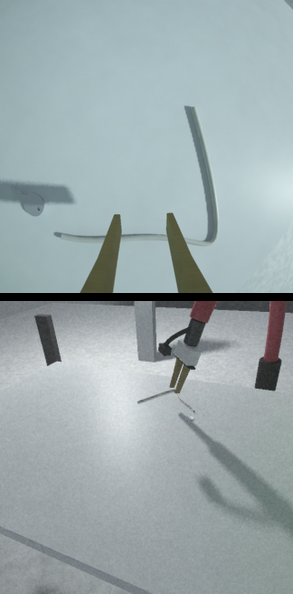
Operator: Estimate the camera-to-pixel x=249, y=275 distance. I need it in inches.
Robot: 7.5 inches
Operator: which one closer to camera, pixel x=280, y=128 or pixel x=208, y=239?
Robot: pixel x=208, y=239
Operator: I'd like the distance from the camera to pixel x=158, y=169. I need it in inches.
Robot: 7.5 inches
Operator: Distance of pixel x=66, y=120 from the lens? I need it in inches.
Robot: 7.1 inches
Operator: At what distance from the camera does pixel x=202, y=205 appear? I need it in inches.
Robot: 7.6 inches
